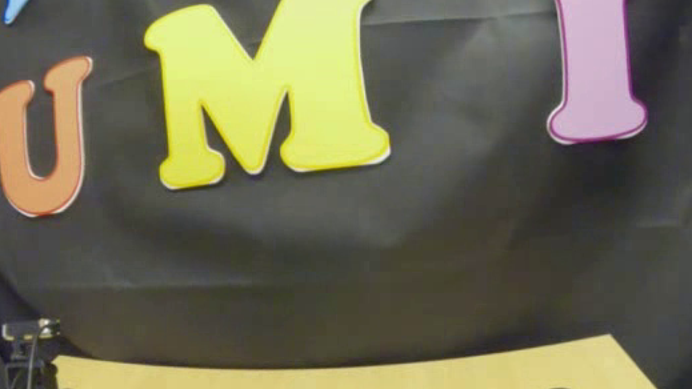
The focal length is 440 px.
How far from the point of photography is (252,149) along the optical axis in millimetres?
594

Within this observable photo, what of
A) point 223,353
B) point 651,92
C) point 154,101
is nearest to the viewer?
point 651,92

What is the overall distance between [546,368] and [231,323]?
0.496m

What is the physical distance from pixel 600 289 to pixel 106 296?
84.0 centimetres

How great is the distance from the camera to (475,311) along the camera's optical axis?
59.5 centimetres

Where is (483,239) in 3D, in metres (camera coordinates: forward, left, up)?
(0.565, -0.188, -0.069)

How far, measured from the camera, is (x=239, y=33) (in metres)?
0.577

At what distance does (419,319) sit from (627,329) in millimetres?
354

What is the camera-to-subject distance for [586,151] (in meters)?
0.516

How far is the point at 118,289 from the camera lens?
661mm

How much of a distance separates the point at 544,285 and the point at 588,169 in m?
0.208

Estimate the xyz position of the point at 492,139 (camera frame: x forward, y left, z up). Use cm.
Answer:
(53.5, -18.9, 8.5)

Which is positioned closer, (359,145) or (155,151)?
(359,145)

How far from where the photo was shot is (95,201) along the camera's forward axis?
64.2 centimetres

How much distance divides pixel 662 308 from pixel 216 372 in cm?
77.0

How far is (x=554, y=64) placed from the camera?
0.502 m

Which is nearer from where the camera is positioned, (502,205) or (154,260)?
(502,205)

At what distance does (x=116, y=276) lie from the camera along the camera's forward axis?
25.86 inches

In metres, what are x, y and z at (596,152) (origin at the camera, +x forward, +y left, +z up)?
(0.514, -0.339, 0.073)

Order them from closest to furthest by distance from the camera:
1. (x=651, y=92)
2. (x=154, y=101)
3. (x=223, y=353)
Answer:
(x=651, y=92), (x=154, y=101), (x=223, y=353)

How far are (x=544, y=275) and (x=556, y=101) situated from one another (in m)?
0.287

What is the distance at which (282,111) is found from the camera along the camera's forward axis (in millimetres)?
581

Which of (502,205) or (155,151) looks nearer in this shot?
(502,205)
